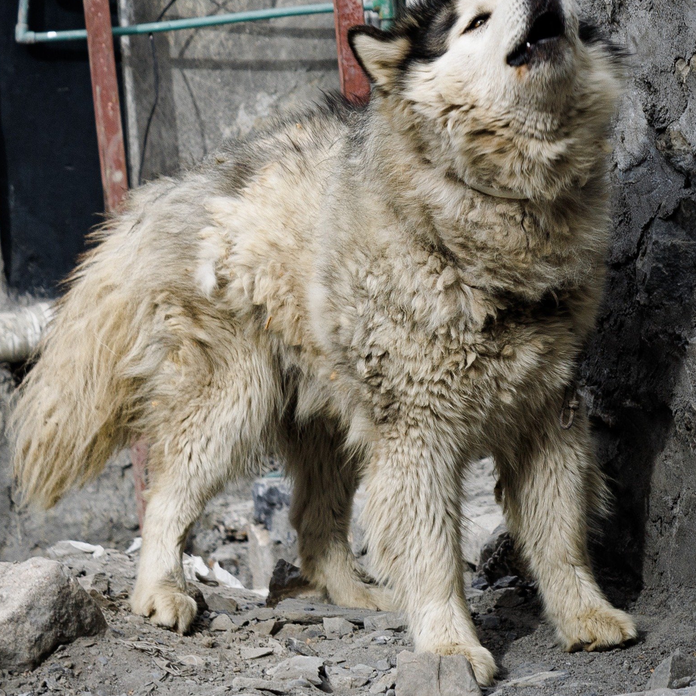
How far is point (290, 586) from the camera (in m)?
3.99
